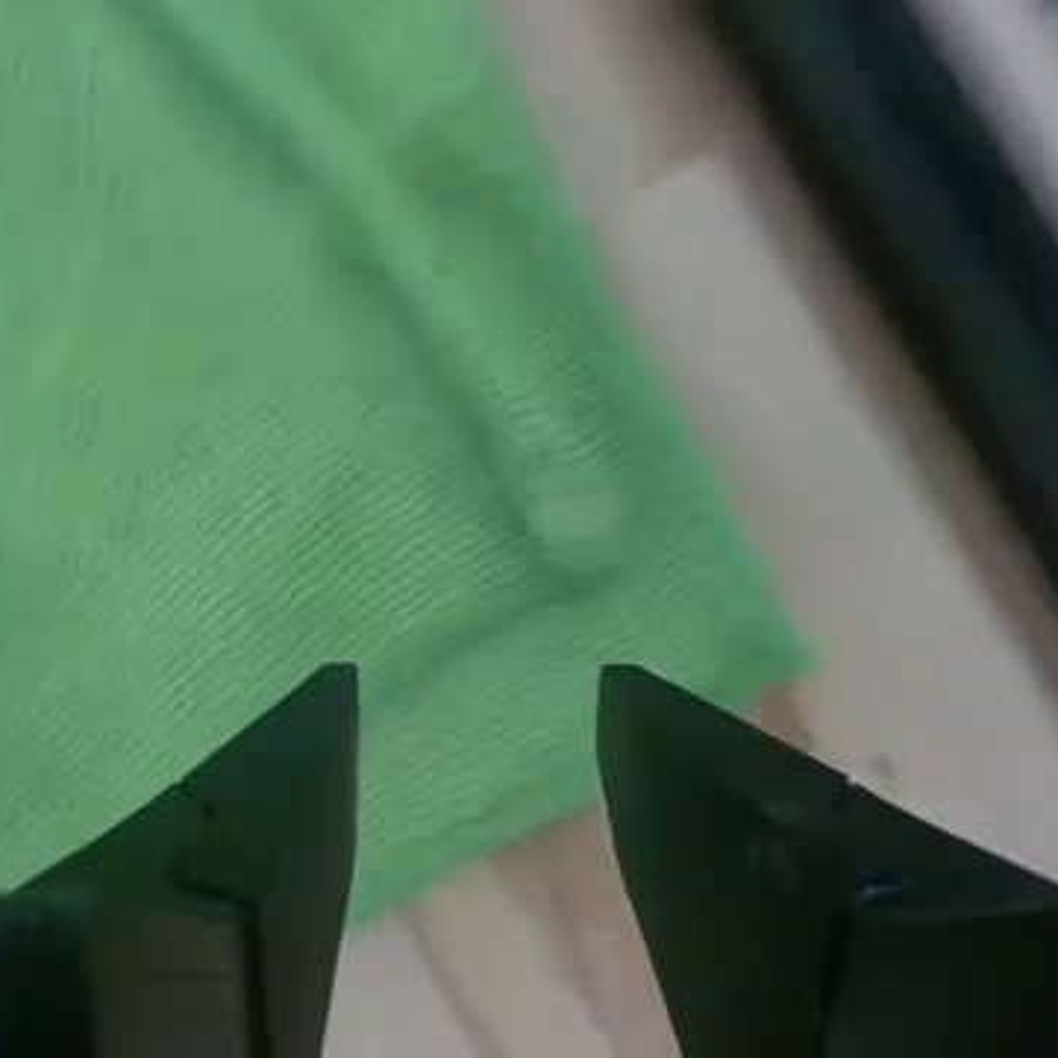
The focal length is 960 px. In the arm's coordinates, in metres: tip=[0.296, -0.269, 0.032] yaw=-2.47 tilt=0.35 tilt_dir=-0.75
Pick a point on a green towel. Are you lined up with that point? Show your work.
Green towel: at (54, 383)
Going straight down, the gripper lands at: (469, 647)
Offset right in the image ~ -0.067 m
Offset up in the image ~ 0.042 m
Image right, in the arm's axes = (cos(yaw), sin(yaw)) = (cos(-2.47), sin(-2.47)) = (-0.783, -0.622)
Image up, in the arm's axes = (-sin(yaw), cos(yaw)) = (0.622, -0.783)
Move = offset right * image right + offset up * image up = -0.067 * (-0.783, -0.622) + 0.042 * (0.622, -0.783) = (0.079, 0.009) m
New position = tip + move = (0.296, -0.269) + (0.079, 0.009) = (0.375, -0.260) m
Distance to move = sqrt(0.079**2 + 0.009**2) = 0.080 m
Lined up (within 0.02 m)? 0.080 >= 0.02, so no
